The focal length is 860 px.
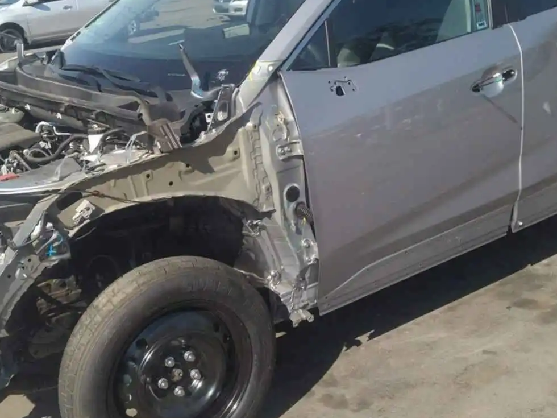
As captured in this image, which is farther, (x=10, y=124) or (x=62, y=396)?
(x=10, y=124)

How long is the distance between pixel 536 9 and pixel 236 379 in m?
2.24

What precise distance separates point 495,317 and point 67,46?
2.62 meters

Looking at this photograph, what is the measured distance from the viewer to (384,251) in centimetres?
367

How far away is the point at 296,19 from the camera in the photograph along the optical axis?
3.47 meters

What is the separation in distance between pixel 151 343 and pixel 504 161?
1878 mm

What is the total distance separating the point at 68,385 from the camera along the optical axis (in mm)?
2990

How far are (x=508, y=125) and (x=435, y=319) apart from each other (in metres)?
1.08

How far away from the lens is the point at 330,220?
341 cm

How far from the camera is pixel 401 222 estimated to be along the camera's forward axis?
3.67 m

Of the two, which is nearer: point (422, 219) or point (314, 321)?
point (422, 219)

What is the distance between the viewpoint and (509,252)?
5.14 meters

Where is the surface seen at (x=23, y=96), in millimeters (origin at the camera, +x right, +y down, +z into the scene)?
(-1177, -518, 3940)

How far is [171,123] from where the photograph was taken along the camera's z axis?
3126 mm

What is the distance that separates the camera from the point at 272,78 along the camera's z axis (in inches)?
129

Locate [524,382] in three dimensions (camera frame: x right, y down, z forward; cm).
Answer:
(107, 75, 378)

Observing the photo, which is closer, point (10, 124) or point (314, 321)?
point (10, 124)

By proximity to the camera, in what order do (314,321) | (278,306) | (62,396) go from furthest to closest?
(314,321), (278,306), (62,396)

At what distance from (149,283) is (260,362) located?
0.63 meters

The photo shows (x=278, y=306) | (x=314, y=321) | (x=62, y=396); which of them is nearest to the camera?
(x=62, y=396)

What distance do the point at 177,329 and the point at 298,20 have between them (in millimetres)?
1322

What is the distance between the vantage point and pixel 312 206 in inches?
132

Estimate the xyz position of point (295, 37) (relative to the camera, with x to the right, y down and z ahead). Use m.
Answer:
(0.07, -0.68, 3.40)
